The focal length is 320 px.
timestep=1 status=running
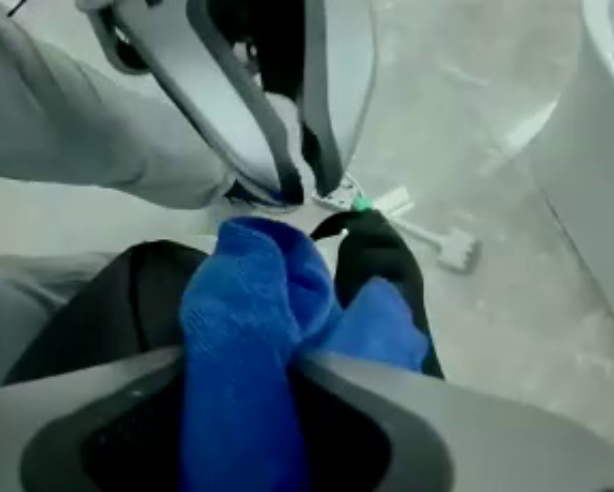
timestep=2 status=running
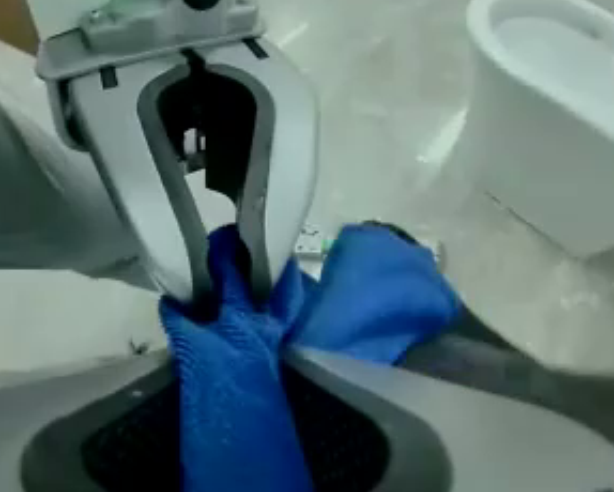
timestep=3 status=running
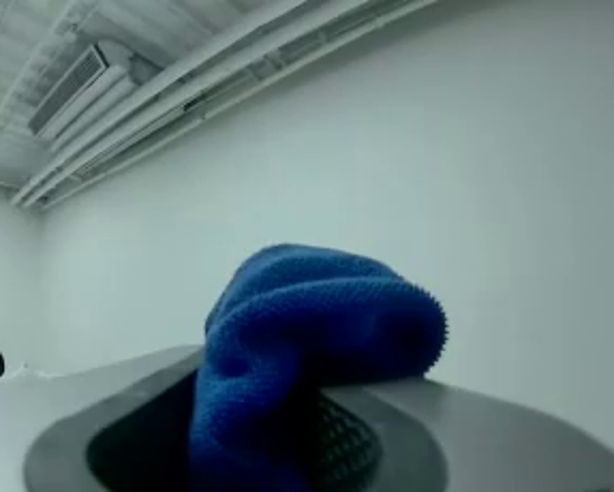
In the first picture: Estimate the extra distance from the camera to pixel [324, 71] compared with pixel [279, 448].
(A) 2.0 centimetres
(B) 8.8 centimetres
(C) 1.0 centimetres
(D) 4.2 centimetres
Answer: A
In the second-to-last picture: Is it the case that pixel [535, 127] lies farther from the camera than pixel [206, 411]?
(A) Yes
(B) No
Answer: A
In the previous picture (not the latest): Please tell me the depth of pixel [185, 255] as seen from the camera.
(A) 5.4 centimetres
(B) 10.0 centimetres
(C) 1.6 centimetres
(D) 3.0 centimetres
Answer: B
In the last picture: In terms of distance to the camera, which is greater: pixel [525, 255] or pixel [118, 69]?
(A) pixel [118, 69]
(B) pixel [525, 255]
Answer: A
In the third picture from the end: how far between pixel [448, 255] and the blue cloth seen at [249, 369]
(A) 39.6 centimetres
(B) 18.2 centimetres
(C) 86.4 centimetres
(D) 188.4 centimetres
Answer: C
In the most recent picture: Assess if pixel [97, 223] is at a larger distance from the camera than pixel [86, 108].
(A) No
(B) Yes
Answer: B
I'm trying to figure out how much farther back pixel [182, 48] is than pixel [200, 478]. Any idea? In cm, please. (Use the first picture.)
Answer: 2.1 centimetres
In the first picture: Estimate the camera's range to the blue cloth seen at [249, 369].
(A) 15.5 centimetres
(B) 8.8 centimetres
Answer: B
